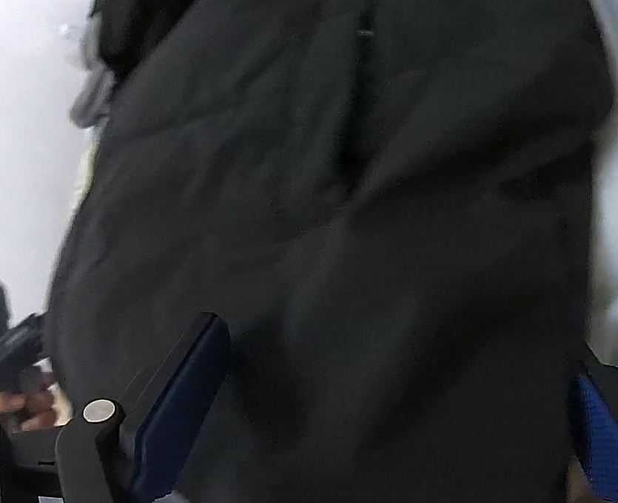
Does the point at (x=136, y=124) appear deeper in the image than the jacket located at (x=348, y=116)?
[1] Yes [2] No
[1]
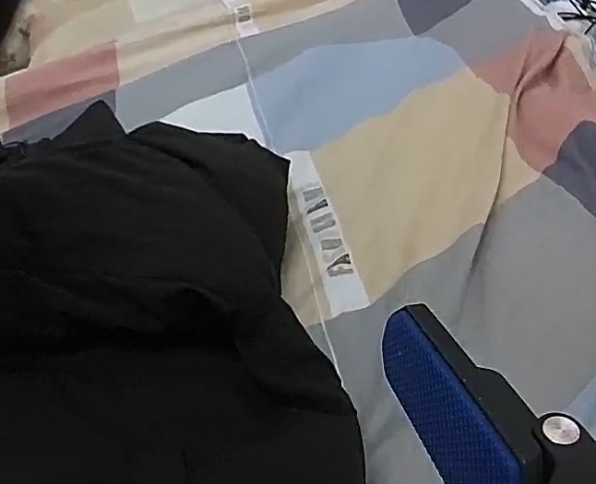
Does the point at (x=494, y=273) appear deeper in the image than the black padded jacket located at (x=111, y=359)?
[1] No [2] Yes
[2]
